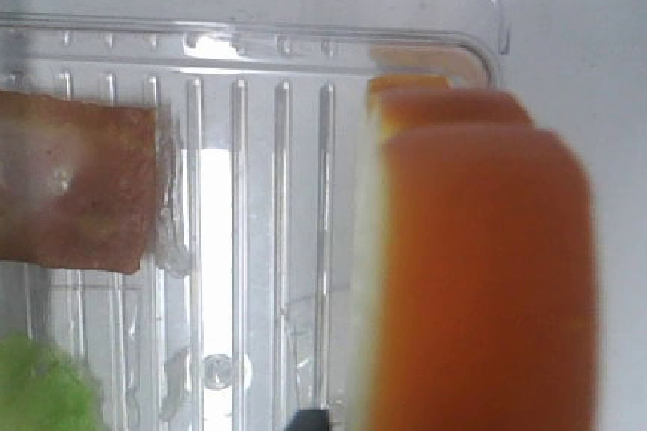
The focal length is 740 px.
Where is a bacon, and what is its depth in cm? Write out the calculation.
Position in the image: (45, 180)
Endpoints: (40, 95), (40, 263)
Span in pixels = 263 - 95 = 168 px
Real span ≈ 4.3 cm
Depth = focal length × real span / span in pixels = 740 × 4.3 / 168 = 18.9 cm
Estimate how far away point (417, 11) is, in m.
0.180
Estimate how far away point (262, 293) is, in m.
0.201
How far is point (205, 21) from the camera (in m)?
0.184
